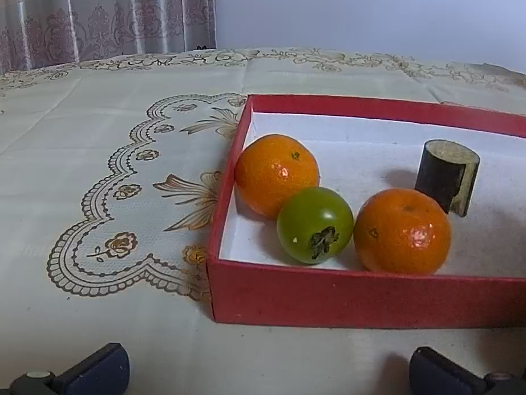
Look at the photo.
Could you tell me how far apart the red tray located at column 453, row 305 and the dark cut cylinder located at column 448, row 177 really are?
9 cm
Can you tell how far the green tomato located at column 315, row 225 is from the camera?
18 cm
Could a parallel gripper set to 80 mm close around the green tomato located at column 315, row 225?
yes
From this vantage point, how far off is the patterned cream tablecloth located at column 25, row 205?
24 cm
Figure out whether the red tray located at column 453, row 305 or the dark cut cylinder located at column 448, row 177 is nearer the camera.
the red tray
